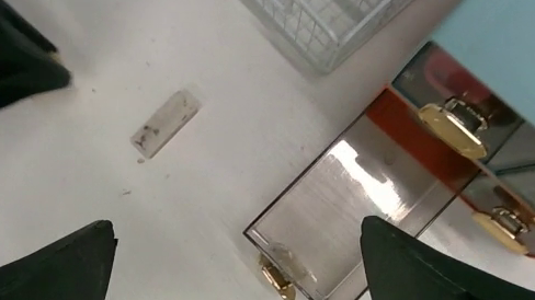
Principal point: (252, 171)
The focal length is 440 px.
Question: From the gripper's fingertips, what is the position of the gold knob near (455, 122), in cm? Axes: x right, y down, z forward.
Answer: [10.5, -4.4, 6.3]

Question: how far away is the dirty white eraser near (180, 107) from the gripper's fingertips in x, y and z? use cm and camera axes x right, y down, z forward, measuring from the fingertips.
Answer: [-5.0, -6.8, 18.4]

